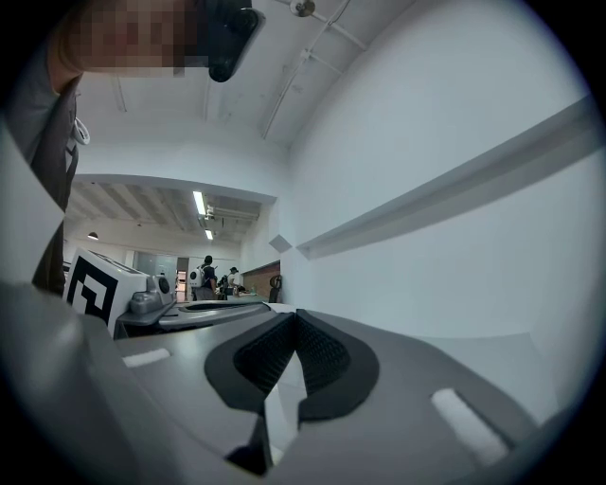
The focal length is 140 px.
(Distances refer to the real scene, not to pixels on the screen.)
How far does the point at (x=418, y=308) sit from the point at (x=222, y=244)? approx. 5.77 m
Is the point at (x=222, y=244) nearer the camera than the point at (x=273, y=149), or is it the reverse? the point at (x=273, y=149)
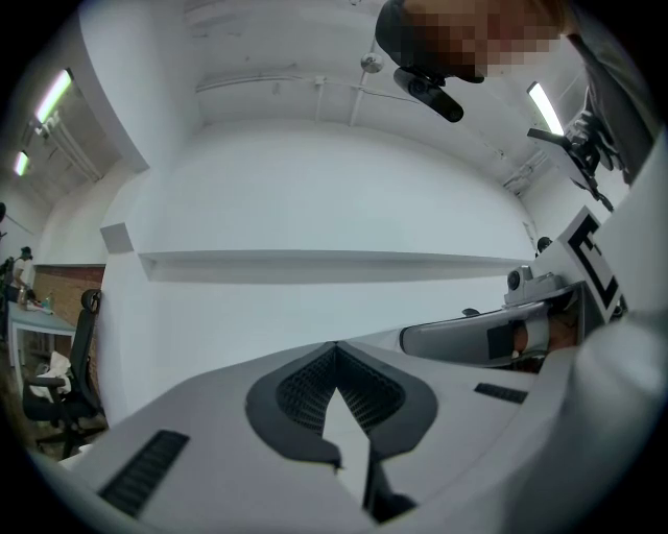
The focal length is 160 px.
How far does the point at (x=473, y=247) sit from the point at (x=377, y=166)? approx. 1.12 m
